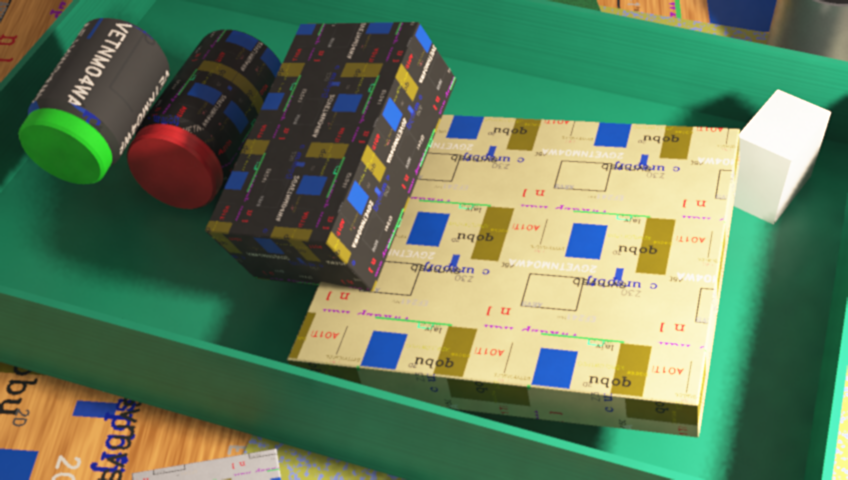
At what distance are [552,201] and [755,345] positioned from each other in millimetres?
166

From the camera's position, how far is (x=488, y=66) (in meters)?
1.058

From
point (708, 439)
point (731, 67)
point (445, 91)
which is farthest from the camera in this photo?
point (731, 67)

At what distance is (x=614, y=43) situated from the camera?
1002 millimetres

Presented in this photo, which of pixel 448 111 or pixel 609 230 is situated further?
pixel 448 111

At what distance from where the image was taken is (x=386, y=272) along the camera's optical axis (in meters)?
0.826

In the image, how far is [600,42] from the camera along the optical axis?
1.006m

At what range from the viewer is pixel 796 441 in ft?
2.642

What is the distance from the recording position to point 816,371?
2.768ft

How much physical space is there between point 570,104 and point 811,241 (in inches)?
8.60

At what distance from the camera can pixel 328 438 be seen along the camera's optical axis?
2.567 ft

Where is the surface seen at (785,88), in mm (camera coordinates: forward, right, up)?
(980, 273, 114)

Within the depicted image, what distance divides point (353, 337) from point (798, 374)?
0.292 metres

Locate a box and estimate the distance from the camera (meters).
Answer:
(546, 276), 0.802 meters

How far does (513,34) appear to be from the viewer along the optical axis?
102.7 cm

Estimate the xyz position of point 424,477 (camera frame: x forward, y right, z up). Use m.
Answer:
(0.778, 0.000, -0.142)

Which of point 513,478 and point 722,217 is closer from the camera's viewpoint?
point 513,478

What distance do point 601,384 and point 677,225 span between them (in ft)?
0.438

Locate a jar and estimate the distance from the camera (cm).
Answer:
(203,119), 90.2 cm
